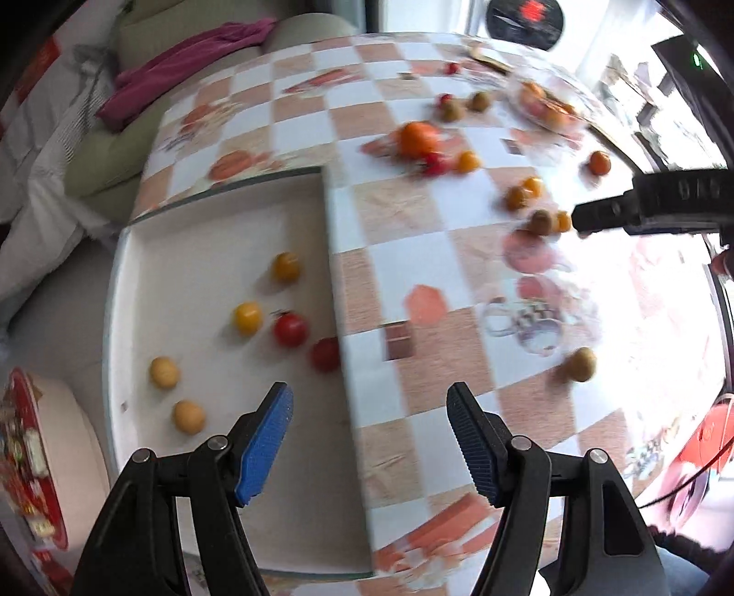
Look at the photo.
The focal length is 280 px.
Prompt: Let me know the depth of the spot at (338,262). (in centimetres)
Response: approximately 20.9 cm

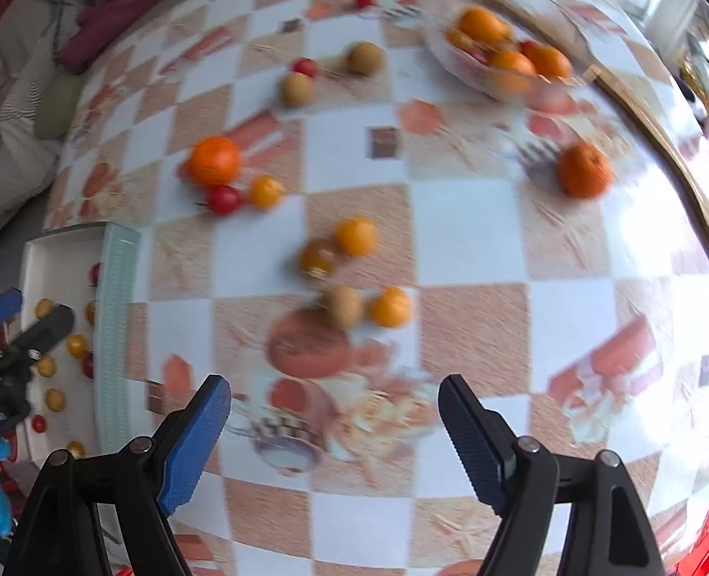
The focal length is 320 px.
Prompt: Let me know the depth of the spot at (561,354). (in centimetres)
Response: approximately 15.5 cm

